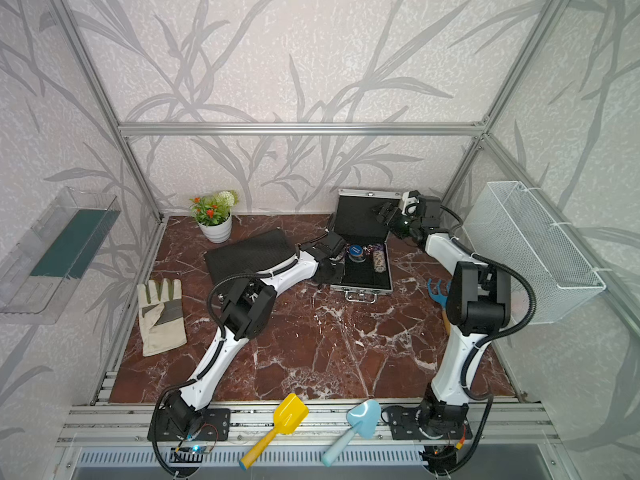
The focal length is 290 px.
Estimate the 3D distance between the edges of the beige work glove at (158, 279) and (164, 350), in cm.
24.6
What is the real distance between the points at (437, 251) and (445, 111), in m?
0.52
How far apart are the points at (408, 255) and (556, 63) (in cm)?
65.7
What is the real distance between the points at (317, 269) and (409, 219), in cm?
34.0
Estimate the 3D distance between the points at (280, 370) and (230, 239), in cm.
52.9
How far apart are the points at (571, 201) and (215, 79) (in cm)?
97.8
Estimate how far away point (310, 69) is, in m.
0.84
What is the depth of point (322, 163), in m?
1.09
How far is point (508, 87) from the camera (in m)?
0.85
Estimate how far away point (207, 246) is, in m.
1.13
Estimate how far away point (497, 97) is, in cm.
88.8
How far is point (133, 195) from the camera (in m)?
1.10
